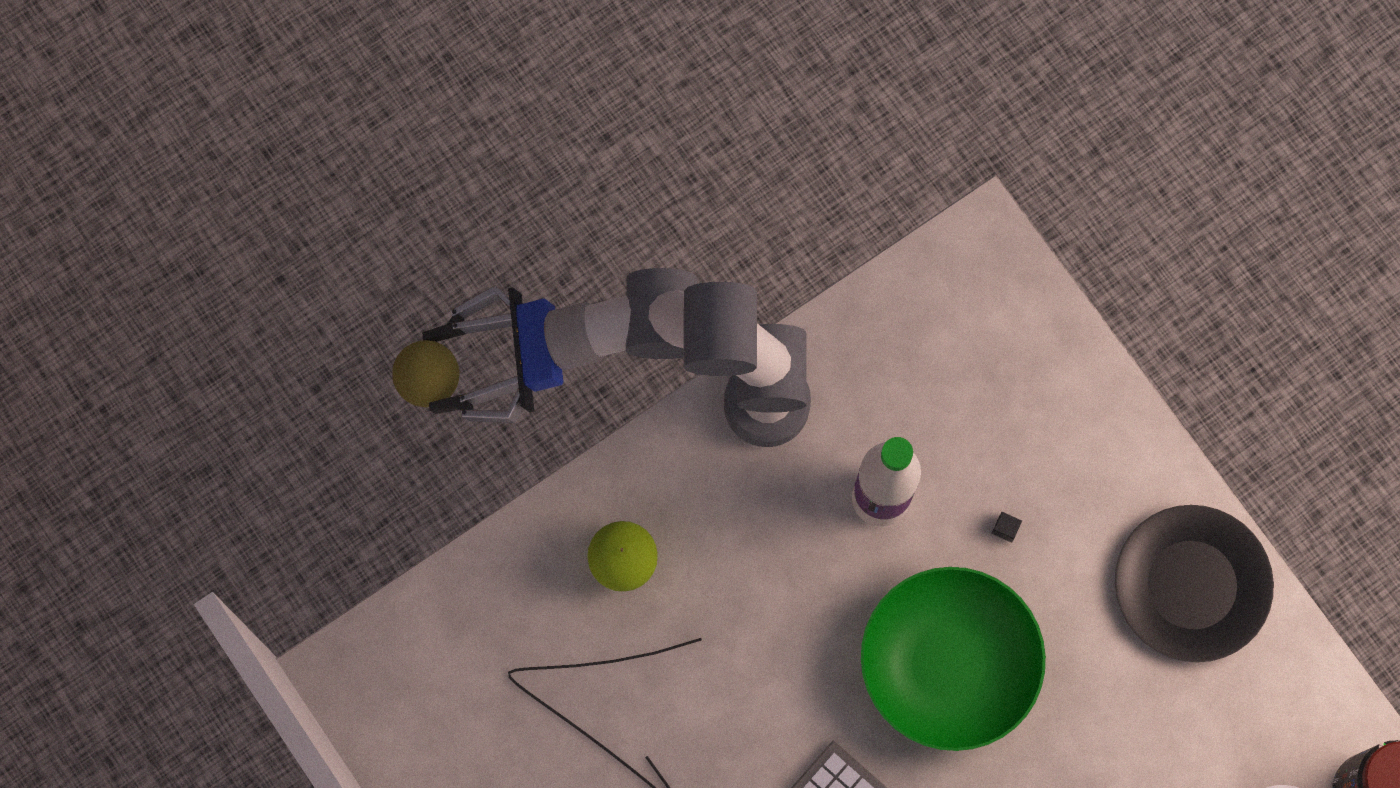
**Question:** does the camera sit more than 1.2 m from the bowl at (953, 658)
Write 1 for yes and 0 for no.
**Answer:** 1

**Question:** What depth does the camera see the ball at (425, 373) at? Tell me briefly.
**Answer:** It's about 2.85 m away.

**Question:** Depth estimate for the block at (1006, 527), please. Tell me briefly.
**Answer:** Close to 2.97 m.

